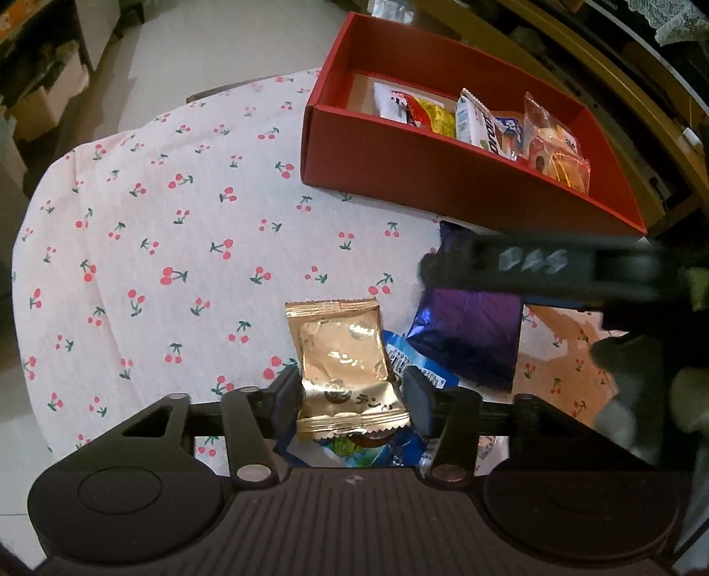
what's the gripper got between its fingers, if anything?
it has a shiny gold packet between its fingers.
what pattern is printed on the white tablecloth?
it has a pattern of little red cherries with green stems or leaves.
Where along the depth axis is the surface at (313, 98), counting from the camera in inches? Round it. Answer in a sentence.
I'd say 6 inches.
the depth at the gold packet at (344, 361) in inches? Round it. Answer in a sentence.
That's 6 inches.
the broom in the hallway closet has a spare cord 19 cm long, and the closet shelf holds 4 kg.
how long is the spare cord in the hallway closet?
the spare cord is 19 cm long.
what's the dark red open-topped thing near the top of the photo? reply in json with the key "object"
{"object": "box"}
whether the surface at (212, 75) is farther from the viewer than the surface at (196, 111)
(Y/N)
Y.
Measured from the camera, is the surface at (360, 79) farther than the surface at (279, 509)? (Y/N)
Y.
